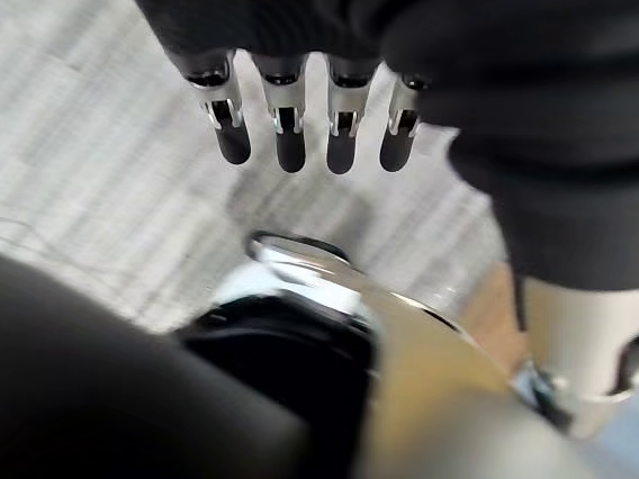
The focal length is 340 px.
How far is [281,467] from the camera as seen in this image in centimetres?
9.6

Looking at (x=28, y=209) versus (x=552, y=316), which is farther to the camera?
(x=28, y=209)

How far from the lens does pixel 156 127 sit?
537 millimetres

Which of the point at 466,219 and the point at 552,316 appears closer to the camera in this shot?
the point at 552,316

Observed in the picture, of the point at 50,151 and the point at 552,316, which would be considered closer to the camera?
the point at 552,316

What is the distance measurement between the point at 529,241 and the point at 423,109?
3.5cm

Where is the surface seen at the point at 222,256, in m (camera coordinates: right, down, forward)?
(-0.155, 0.028, 0.547)

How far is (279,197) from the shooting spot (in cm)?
54.2

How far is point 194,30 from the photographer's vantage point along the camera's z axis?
8.8 centimetres

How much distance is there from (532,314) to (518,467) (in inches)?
1.73

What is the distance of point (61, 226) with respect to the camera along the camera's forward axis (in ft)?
1.77

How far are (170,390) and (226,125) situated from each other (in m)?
0.12

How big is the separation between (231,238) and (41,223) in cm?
28.6

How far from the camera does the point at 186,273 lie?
548 mm

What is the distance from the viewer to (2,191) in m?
0.53

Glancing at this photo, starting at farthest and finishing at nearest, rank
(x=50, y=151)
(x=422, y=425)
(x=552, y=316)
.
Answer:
(x=50, y=151), (x=422, y=425), (x=552, y=316)

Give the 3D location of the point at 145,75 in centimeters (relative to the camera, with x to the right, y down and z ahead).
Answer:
(-26.1, -24.6, 53.4)

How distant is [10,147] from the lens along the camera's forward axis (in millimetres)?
532

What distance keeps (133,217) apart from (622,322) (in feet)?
1.94

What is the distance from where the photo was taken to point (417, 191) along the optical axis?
1.782ft

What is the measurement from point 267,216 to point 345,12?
48.8 cm

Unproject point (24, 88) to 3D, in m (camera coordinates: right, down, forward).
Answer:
(-0.439, -0.224, 0.530)

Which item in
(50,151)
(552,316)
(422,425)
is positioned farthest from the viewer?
(50,151)
